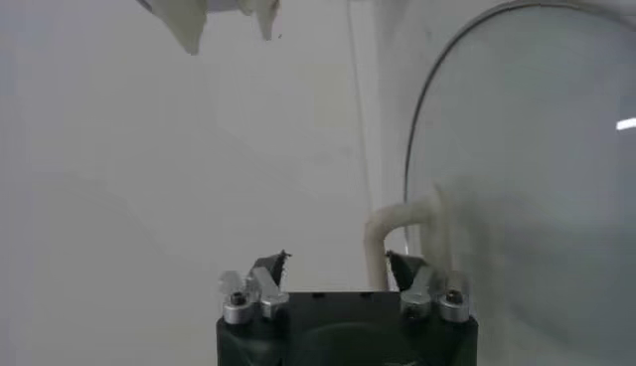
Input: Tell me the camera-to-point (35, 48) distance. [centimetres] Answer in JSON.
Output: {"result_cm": 51.8}
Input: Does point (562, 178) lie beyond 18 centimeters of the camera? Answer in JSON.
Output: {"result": false}
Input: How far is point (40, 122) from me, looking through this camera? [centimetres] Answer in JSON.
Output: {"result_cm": 51.1}
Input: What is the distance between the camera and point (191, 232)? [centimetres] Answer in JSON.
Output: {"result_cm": 51.4}
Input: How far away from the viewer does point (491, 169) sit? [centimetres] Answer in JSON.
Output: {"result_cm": 18.3}
